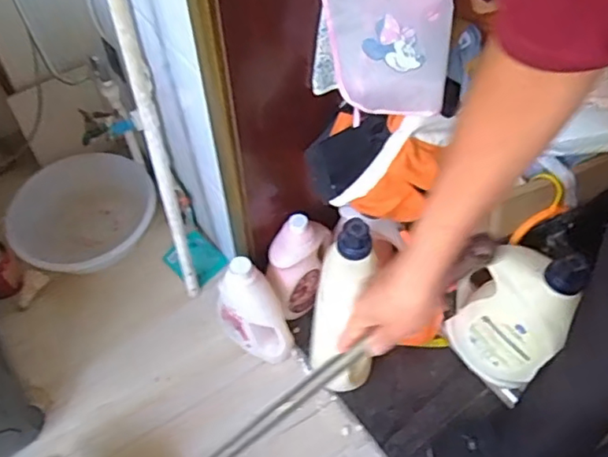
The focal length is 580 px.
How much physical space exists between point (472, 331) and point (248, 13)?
796mm

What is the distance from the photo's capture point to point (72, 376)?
1.219 m

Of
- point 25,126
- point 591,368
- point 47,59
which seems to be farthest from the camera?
point 25,126

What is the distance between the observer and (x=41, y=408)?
1.170 metres

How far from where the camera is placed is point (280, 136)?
101.2 cm

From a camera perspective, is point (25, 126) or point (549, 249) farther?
point (25, 126)

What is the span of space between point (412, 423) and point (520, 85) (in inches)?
35.57

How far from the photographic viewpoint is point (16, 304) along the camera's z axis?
51.55 inches

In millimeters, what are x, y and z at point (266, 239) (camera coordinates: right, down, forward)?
(-74, 21, 1150)

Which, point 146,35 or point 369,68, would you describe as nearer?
point 369,68

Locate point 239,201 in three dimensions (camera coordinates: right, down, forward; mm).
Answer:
(-112, -48, 1015)

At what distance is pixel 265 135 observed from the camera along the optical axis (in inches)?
39.60

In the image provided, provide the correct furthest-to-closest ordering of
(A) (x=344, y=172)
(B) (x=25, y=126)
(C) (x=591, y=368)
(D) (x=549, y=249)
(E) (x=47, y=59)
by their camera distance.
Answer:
(B) (x=25, y=126), (E) (x=47, y=59), (D) (x=549, y=249), (A) (x=344, y=172), (C) (x=591, y=368)

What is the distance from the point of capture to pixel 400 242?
115.2 centimetres

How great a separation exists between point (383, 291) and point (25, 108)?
1151mm

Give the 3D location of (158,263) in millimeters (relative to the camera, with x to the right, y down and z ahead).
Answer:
(-346, 83, 1387)

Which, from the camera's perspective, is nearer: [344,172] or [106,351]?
[344,172]

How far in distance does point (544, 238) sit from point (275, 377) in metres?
0.594

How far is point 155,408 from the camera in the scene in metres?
1.177

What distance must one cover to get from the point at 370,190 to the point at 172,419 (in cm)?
61.1

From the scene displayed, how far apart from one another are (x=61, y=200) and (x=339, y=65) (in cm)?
88.8

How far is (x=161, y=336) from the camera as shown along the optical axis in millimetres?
1277

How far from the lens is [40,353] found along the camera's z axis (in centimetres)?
124.6
